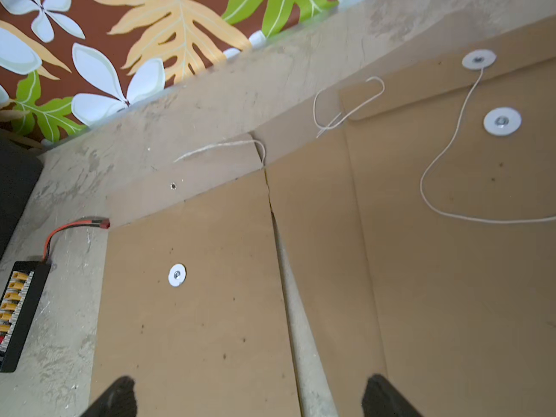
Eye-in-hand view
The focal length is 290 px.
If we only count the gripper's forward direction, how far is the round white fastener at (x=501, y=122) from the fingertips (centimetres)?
18.6 centimetres
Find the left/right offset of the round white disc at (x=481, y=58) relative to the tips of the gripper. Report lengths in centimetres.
21.0 centimetres to the right
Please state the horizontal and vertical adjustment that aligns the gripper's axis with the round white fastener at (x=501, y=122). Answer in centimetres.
20.6 centimetres to the right; 5.5 centimetres up
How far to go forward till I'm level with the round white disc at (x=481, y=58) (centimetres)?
23.6 centimetres
